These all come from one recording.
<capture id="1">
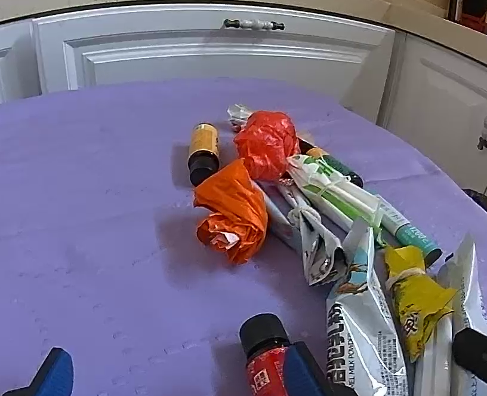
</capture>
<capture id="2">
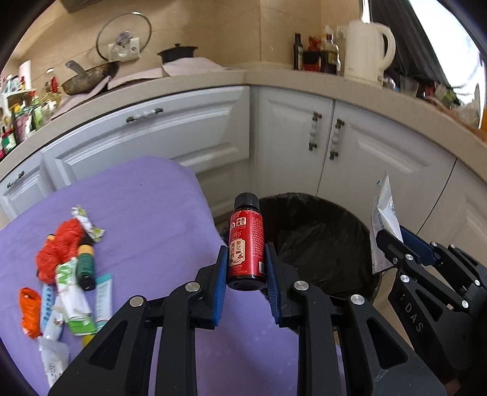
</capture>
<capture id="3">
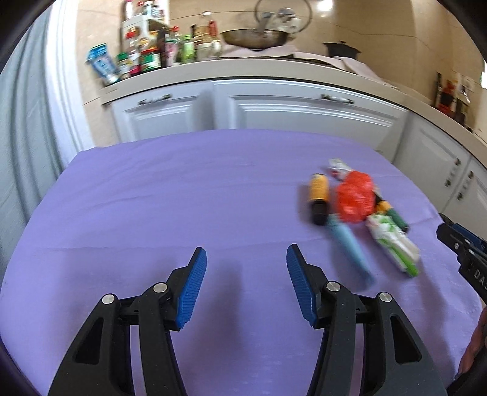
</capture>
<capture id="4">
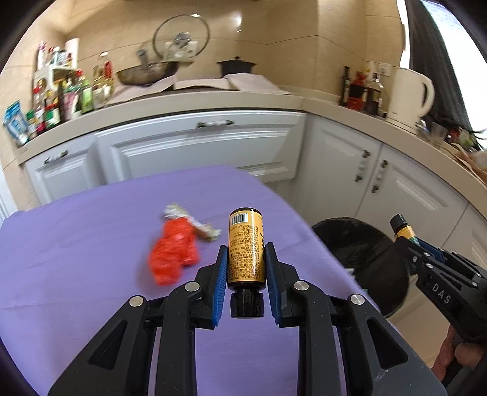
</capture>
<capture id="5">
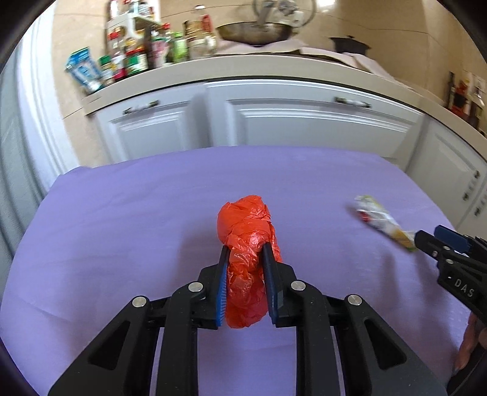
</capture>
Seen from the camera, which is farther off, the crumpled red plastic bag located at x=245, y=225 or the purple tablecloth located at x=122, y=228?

The purple tablecloth sits farther back.

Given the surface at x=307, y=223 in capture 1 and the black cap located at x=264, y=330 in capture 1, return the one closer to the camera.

The black cap located at x=264, y=330 in capture 1 is closest.

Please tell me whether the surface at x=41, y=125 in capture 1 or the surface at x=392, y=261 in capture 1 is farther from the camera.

The surface at x=41, y=125 in capture 1 is more distant.

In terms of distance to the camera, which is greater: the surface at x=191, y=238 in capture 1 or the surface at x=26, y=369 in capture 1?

The surface at x=191, y=238 in capture 1 is farther.

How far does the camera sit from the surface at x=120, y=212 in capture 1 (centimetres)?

Somewhere near 22.6 cm.

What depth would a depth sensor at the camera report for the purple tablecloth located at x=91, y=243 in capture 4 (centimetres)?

Looks like 21.5 cm.

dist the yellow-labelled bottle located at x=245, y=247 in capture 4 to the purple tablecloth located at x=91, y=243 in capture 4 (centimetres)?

Around 27.0 cm, point to point.

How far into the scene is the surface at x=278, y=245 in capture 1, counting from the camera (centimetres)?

About 21.6 cm.

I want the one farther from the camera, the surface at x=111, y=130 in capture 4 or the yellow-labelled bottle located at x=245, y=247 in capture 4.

That would be the surface at x=111, y=130 in capture 4.

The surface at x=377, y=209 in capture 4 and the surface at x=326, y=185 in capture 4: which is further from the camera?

The surface at x=326, y=185 in capture 4 is further.

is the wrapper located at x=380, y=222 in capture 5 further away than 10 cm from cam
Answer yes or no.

Yes

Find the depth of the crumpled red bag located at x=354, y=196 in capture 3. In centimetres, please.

Estimated at 16.6 cm.

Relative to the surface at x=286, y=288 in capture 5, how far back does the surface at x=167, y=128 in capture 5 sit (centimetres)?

Around 40.3 cm, I think.

